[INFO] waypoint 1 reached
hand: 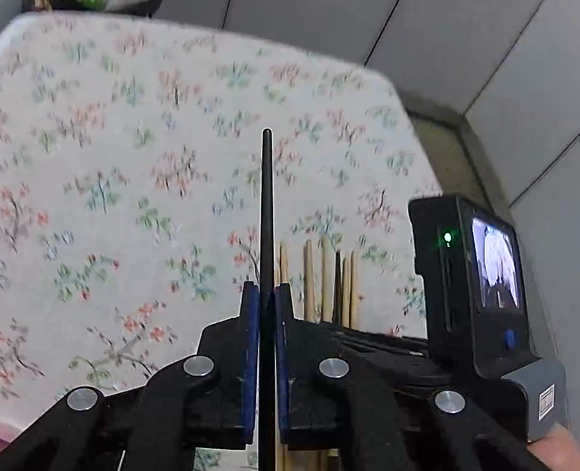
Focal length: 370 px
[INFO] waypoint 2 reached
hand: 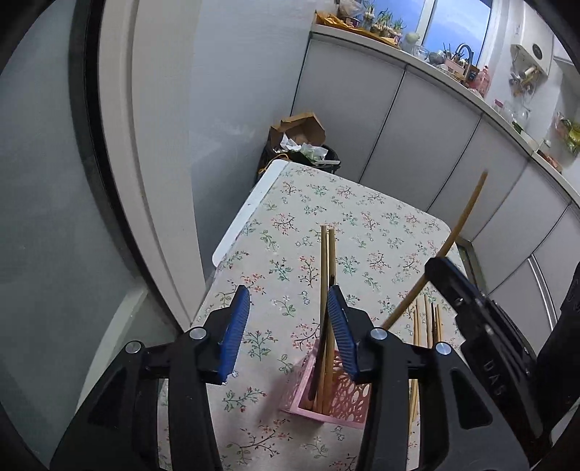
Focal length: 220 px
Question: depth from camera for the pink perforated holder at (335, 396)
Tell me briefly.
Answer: About 22.6 cm.

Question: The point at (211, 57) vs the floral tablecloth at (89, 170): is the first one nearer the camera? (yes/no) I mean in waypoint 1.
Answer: no

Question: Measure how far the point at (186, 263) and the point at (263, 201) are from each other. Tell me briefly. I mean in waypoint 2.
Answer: 27.4 cm

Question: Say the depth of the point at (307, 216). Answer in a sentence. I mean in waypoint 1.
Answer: The depth is 34.4 cm.

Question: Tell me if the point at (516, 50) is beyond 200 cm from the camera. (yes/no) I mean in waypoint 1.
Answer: no

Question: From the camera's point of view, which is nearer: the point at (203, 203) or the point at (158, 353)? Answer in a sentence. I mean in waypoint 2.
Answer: The point at (158, 353) is closest.

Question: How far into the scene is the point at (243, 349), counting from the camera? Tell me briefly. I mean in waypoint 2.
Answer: Somewhere near 26.2 cm.

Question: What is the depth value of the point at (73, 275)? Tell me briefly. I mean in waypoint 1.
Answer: Close to 24.0 cm.

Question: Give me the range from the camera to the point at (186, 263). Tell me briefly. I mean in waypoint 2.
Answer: Close to 22.0 cm.

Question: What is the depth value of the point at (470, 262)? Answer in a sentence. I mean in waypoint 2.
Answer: It's roughly 98.9 cm from the lens.

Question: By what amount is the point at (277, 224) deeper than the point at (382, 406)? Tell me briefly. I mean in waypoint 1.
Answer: Around 25.9 cm deeper.

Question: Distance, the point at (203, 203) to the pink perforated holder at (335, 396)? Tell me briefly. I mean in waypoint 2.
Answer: Roughly 46.1 cm.

